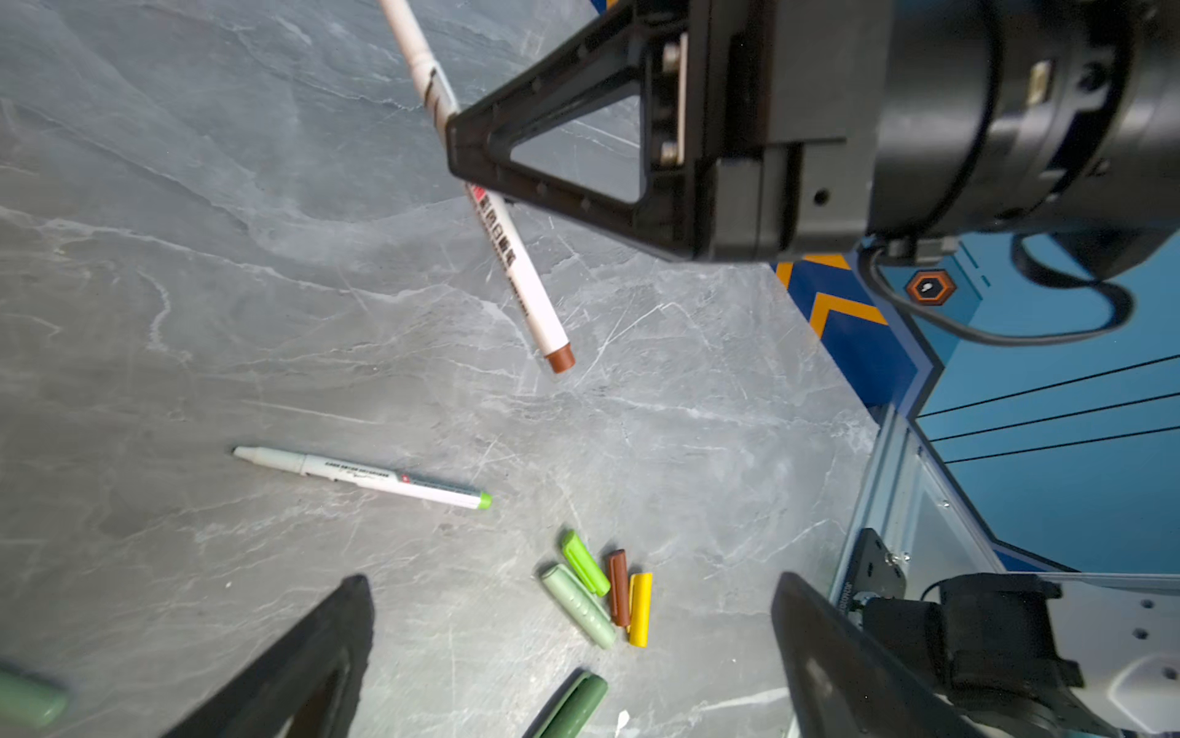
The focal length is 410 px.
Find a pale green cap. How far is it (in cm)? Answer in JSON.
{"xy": [578, 606], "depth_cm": 25.5}
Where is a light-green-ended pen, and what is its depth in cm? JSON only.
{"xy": [364, 476], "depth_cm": 21.8}
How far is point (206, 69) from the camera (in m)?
0.255
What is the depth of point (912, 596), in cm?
45.3
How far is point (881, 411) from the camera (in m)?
0.570
